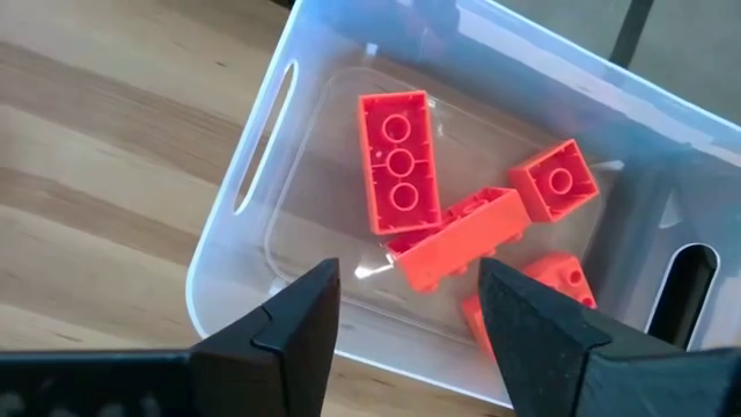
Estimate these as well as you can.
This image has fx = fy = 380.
The length of the red block located at <405, 210> is what? I need it in centimeters. A rough figure will do. Answer in JSON.
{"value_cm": 6}
